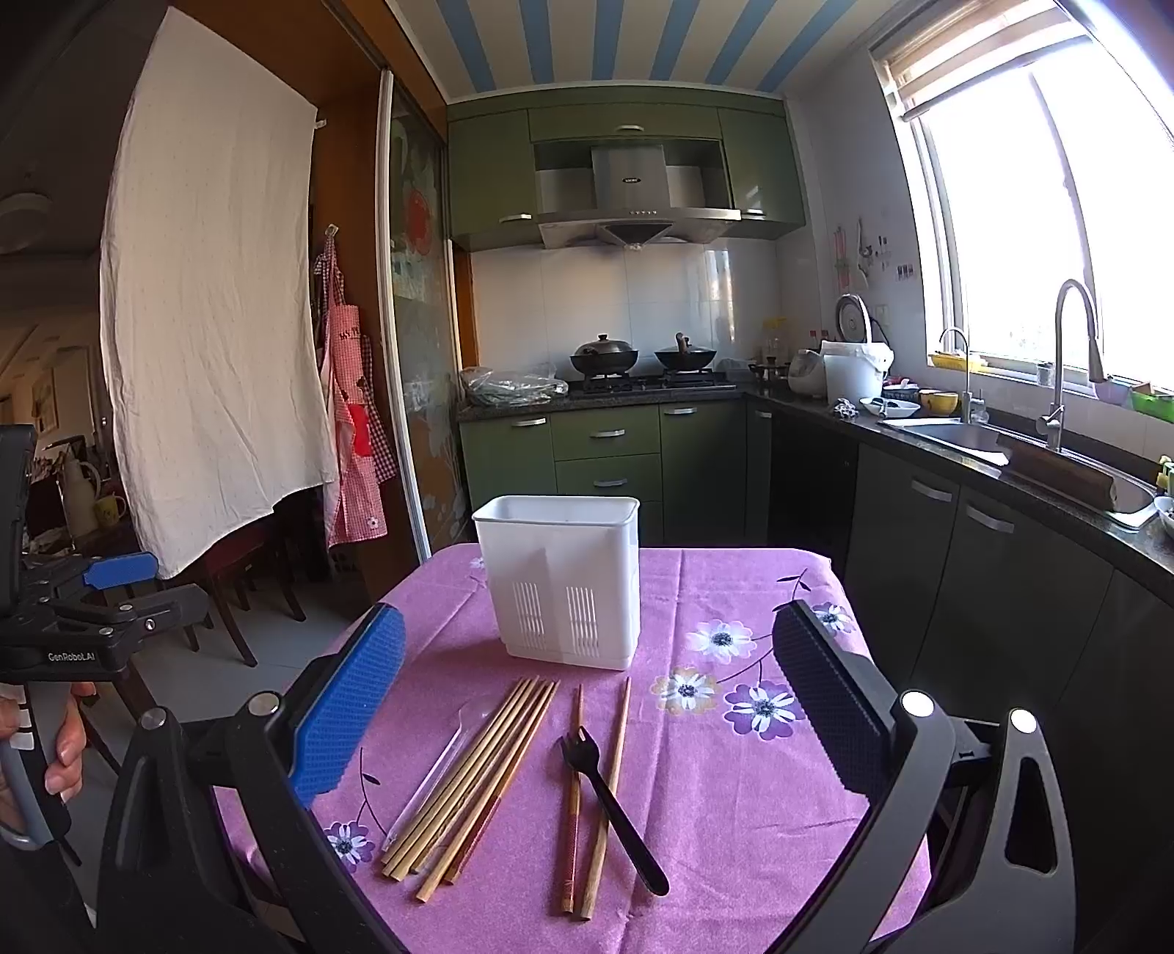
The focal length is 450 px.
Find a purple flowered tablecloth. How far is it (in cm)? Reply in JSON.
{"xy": [734, 771], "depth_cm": 27.4}
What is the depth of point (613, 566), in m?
0.368
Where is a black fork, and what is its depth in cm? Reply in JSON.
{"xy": [610, 800], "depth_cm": 25.4}
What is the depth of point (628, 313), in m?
2.286
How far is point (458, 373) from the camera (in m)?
2.053
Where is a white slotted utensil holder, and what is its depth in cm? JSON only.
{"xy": [562, 580], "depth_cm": 38.7}
